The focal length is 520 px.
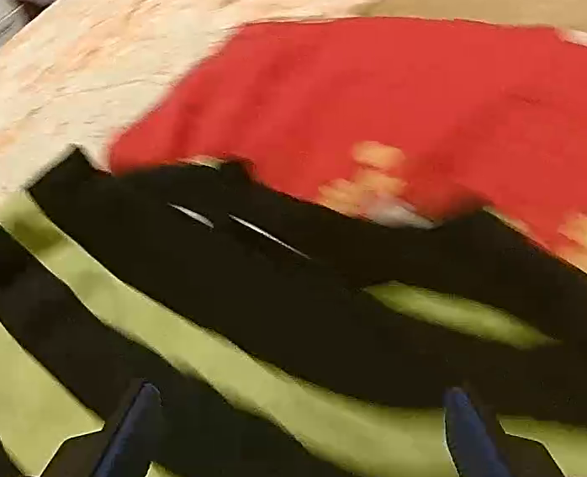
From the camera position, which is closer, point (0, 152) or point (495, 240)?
point (495, 240)

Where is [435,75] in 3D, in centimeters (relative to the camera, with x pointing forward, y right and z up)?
(33.9, 9.8, 11.5)

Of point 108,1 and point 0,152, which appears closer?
point 0,152

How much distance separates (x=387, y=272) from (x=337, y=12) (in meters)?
0.350

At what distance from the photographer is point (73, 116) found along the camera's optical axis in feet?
1.539

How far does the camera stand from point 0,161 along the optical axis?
456 mm

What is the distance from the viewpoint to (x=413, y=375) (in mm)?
191

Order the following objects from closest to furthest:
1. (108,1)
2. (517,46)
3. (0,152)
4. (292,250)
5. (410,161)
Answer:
(292,250) → (410,161) → (517,46) → (0,152) → (108,1)

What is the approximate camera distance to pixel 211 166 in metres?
0.299

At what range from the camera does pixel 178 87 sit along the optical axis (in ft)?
1.268

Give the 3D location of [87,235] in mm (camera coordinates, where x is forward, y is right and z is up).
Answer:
(270, -114, 3)

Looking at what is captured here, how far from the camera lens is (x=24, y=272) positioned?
265 millimetres

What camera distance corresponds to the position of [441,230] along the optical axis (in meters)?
0.233

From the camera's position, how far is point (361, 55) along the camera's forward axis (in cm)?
37.3

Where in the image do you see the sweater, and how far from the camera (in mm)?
[308,465], 168 mm

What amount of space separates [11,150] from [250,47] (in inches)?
10.35

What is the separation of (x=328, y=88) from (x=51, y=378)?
0.260 meters

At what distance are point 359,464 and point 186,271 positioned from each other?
5.05 inches
